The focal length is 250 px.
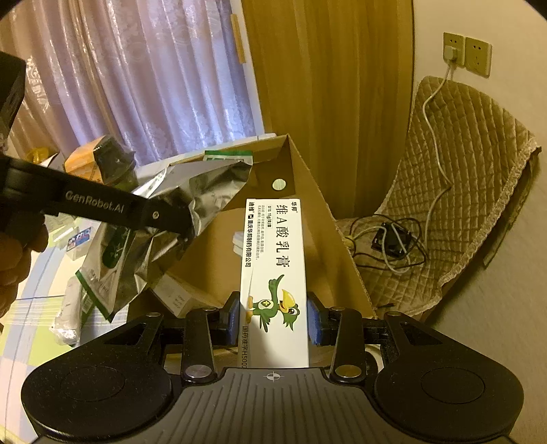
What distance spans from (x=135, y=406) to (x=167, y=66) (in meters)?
1.594

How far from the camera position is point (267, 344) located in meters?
0.114

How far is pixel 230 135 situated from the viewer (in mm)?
1524

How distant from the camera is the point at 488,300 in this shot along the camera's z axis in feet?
1.660

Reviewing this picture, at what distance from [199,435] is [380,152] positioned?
0.928 metres

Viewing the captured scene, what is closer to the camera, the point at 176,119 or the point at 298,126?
the point at 298,126

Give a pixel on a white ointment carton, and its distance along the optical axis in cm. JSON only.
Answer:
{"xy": [275, 273], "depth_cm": 13.4}

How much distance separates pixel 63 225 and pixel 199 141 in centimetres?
111.6

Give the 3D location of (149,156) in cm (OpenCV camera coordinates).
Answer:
(-82.1, -53.2, 149.2)

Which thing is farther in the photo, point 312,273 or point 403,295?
point 403,295

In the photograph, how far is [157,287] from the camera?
22.9cm

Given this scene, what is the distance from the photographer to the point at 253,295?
5.02 inches

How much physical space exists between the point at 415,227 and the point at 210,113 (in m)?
1.290

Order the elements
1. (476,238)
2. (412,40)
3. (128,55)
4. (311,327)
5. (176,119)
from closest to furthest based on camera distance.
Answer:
1. (311,327)
2. (476,238)
3. (412,40)
4. (128,55)
5. (176,119)

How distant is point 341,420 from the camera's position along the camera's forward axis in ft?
0.135

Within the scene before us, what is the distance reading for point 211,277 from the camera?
0.385 m

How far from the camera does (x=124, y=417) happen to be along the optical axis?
3.6cm

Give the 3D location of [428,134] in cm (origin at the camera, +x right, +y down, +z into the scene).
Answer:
(42.3, -28.1, 56.8)
